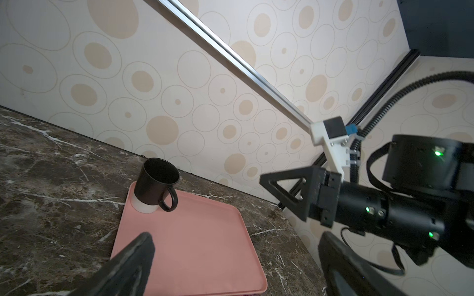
Would tapping the black mug from the left move it closer to the middle of the image? Yes.
To tow the black mug closer to the centre of the photo, which side of it should the rope be tied to, left or right? Right.
